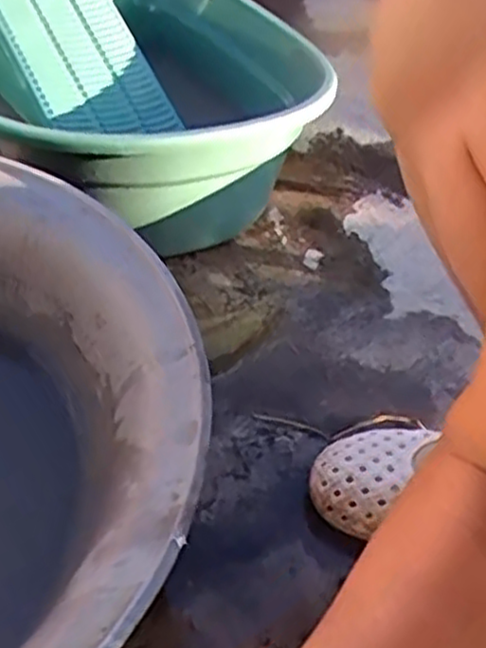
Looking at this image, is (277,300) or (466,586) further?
(277,300)

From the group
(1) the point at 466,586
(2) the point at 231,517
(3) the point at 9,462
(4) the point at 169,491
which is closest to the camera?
(1) the point at 466,586

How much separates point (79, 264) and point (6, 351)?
13.1 centimetres

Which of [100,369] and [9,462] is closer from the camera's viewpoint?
[100,369]

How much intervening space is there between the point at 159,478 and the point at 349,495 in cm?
21.6

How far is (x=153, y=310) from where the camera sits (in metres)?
0.483

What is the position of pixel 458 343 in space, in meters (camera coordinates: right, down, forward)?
(0.212, 0.019, 0.757)

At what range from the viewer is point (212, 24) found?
120.1cm

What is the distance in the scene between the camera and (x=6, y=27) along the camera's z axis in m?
0.983

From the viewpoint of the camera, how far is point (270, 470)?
609mm

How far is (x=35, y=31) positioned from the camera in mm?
973

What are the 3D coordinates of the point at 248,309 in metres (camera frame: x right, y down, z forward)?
(0.006, -0.015, 0.760)

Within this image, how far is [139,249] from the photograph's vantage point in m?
0.513

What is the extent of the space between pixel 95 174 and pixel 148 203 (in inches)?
2.35

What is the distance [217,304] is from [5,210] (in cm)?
25.7

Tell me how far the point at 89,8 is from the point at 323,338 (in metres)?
0.619

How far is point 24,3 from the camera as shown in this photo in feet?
3.271

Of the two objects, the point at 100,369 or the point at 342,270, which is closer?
the point at 100,369

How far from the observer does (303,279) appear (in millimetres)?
814

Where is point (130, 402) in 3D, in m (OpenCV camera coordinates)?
(-0.068, 0.047, 0.452)

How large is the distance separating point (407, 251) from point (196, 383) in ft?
1.657

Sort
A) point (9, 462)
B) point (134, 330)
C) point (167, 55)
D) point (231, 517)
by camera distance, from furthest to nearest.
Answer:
point (167, 55)
point (9, 462)
point (231, 517)
point (134, 330)

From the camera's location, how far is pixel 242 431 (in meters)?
0.633
